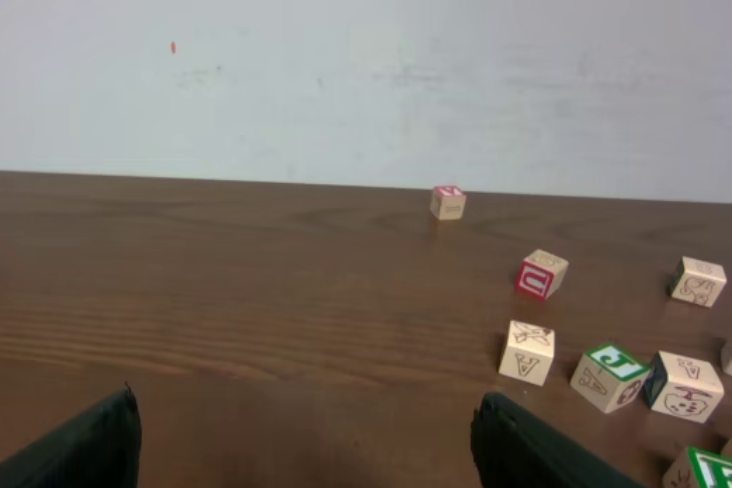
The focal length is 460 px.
**Gripper needs to go left or right to reach the red-faced cube near (544,269)?**
right

**Gripper needs to go left or right to reach the pale block near (527,356)?**
right

**Gripper needs to go left or right to reach the green-faced cube near (609,374)?**
right

**Where along the depth axis is the green-faced cube near (609,374), counting from the camera?**
0.291 metres

